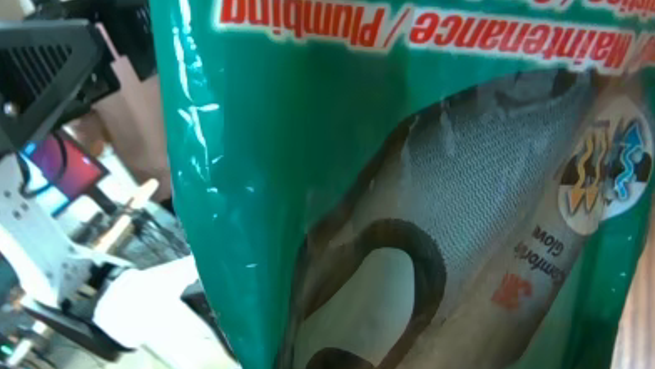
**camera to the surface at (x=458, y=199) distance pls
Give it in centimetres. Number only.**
11.2

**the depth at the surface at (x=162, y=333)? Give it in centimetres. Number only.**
39.9

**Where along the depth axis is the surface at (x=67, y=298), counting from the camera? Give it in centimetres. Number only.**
51.8

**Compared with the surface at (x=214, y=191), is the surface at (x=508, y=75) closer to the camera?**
No

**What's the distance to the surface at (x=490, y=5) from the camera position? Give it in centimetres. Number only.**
10.1

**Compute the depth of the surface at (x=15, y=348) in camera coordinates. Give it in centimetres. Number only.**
123.4

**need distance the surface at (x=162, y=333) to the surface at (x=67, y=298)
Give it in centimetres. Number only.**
18.1

